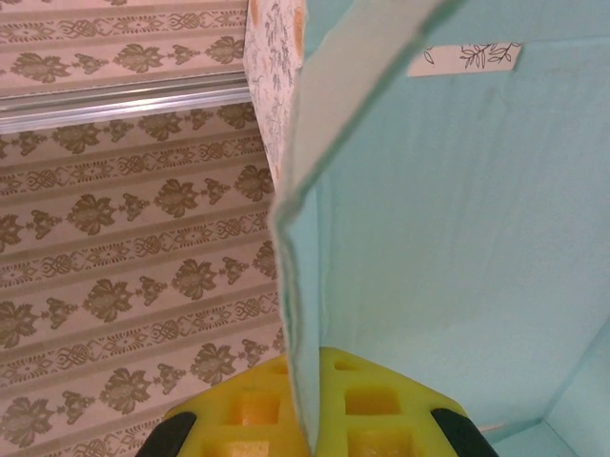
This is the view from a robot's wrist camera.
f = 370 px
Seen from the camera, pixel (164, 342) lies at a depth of 58.8 cm.
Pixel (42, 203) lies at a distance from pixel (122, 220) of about 12.3 cm.
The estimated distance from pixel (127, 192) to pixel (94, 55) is 20.9 cm.
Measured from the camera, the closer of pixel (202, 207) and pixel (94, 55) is pixel (94, 55).
